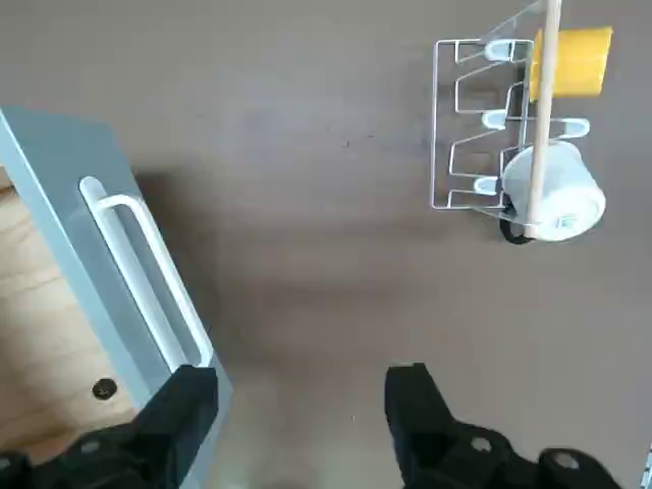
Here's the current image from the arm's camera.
Quick one: depth of the surface at <510, 115>?
55.4 cm

At which pixel can you see a handle, and how far away, in centimeters?
<143, 269>, 33.9 cm

